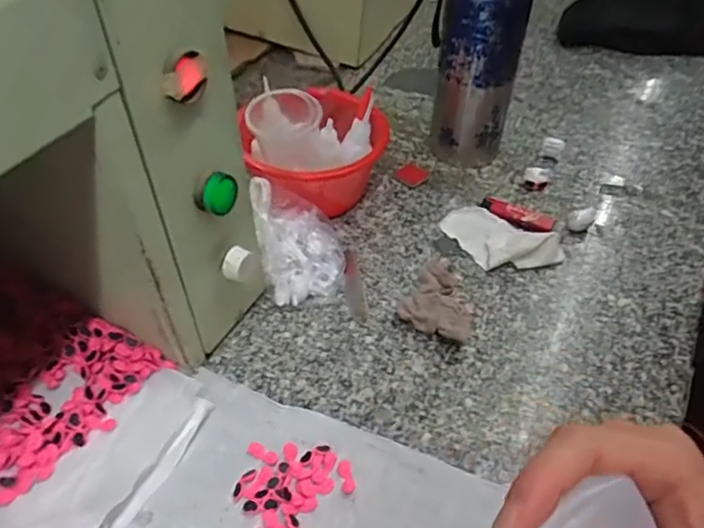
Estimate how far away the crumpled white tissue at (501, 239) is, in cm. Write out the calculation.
Opposite edges: (439, 224), (560, 263)
Real span ≈ 12.3 cm
Span in the image = √((560 - 439)² + (263 - 224)²) = 127 px
Focal length ≈ 590 px
Depth = focal length · real span / span in the image = 590 · 12.3 / 127 = 57.1 cm
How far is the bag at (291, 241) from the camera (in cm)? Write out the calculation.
Opposite edges: (261, 177), (286, 307)
Real span ≈ 11.9 cm
Span in the image = √((286 - 261)² + (307 - 177)²) = 132 px
Depth = focal length · real span / span in the image = 590 · 11.9 / 132 = 53.2 cm
